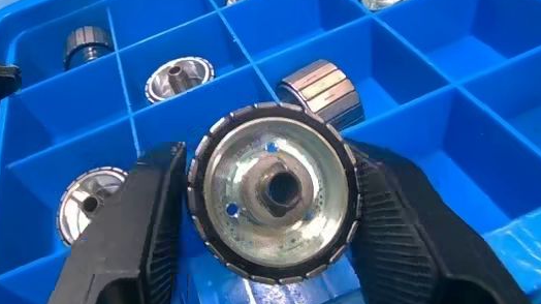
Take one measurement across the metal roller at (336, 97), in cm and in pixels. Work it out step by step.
Physical size ≈ 3.4 cm
Opposite edges: (292, 74), (363, 111)
Size in pixels = √((363 − 292)² + (111 − 74)²) = 80 px
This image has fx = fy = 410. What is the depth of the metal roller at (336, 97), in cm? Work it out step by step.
Depth = focal length × physical size ÷ size in pixels = 410 × 3.4 ÷ 80 = 17.4 cm
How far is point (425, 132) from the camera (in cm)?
15.5
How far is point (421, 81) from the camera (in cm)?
16.3
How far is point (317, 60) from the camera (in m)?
0.184
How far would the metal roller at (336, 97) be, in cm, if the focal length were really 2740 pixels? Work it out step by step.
Depth = focal length × physical size ÷ size in pixels = 2740 × 3.4 ÷ 80 = 116.5 cm
